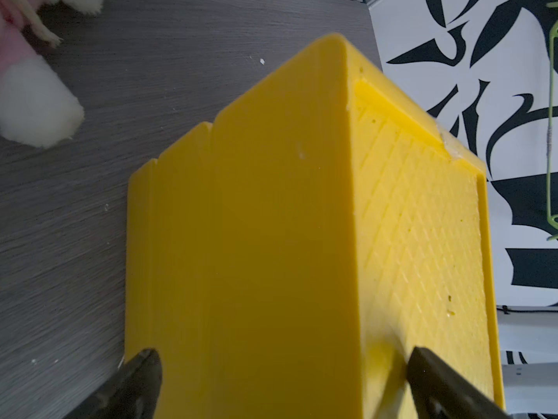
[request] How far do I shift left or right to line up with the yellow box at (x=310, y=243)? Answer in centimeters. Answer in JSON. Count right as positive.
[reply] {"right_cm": 1.0}
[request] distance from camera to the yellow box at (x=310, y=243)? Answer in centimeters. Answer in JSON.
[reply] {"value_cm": 8.4}
